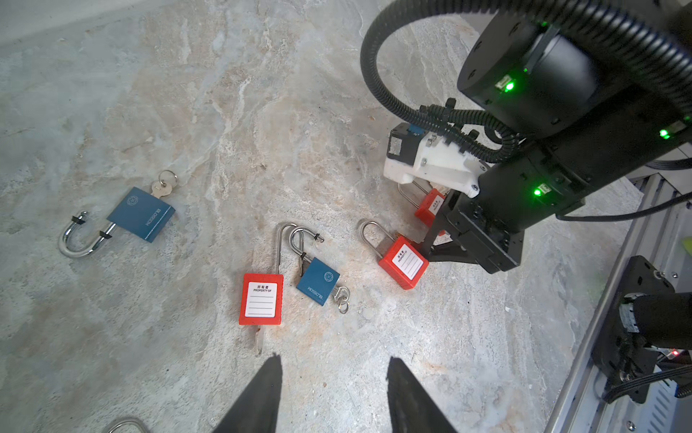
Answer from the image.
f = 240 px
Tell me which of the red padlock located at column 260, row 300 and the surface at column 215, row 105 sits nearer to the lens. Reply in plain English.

Measured from the camera, the closer of the red padlock located at column 260, row 300 and the surface at column 215, row 105 is the red padlock located at column 260, row 300.

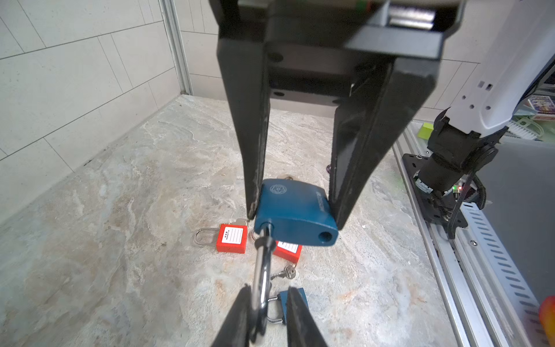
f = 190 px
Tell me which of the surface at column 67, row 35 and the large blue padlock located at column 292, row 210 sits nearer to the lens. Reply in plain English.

Measured from the camera, the closer of the surface at column 67, row 35 and the large blue padlock located at column 292, row 210 is the large blue padlock located at column 292, row 210.

